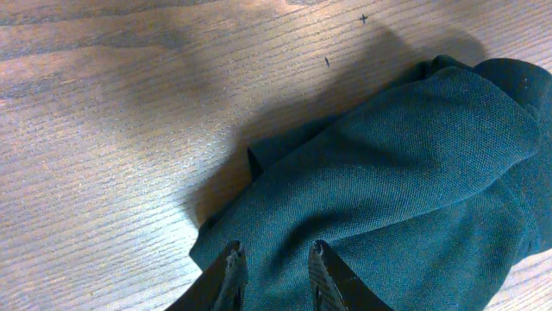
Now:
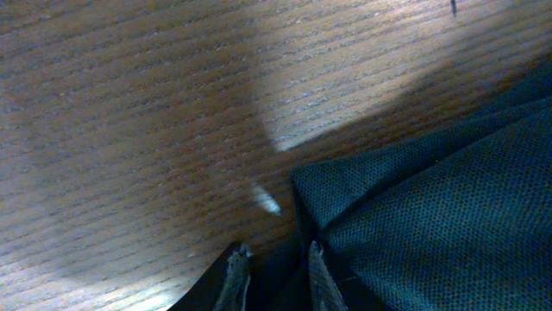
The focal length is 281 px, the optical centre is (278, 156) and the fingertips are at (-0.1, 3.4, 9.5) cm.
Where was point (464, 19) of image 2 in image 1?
[333, 67]
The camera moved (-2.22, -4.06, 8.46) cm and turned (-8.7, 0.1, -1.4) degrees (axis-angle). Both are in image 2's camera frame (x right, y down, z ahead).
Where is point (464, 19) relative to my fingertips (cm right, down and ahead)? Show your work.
In image 1: (333, 67)
Lens distortion: small
Corrected for the turn = (333, 67) rotated by (8.7, -0.1, 1.4) degrees = (339, 19)
Disparity in x = 339 - 464 = -125 px
Pixels from centre = 339 - 278 = 61 px
Depth = (focal length * move right - pixels from centre * move ahead) / disparity = (281 * (-2.22) - 61 * 8.46) / (-125) = (-623.82 - 516.06) / (-125) = -1139.88 / (-125) = 9.1 cm
Right of the camera = (x - centre x) * depth / focal length = (464 - 278) * 9.1 / 281 = 6.0 cm
Down from the camera = (y - centre y) * depth / focal length = (19 - 156) * 9.1 / 281 = -4.4 cm
Offset = (right, down, depth) - fingertips = (6.0, -4.4, 9.1) - (-0.1, 3.4, 9.5) = (6.1, -7.8, -0.4) cm
Between the fingers? no
